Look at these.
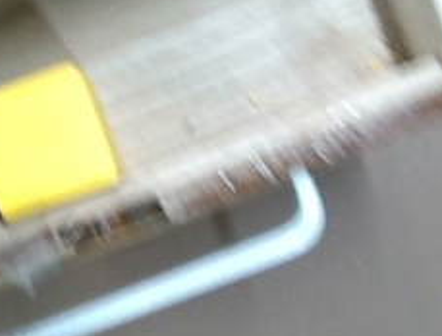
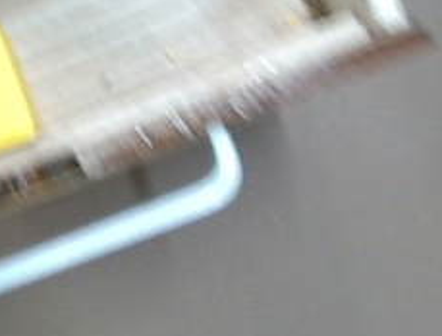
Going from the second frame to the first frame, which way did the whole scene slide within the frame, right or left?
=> right
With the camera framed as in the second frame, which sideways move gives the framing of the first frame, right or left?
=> left
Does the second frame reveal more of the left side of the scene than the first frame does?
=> no
